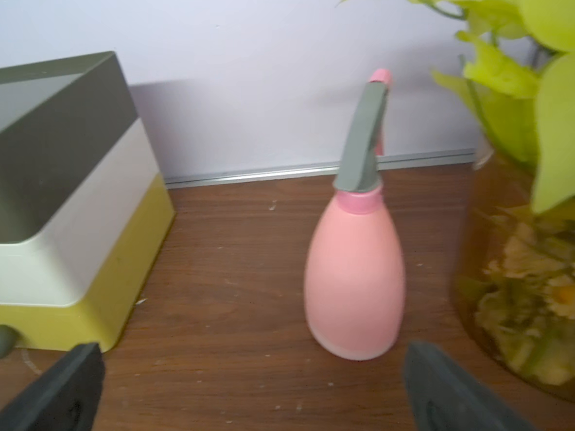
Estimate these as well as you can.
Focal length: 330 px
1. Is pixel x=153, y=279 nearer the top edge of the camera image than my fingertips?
yes
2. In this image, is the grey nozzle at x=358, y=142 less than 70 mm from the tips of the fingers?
no
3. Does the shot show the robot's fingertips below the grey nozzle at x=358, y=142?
yes
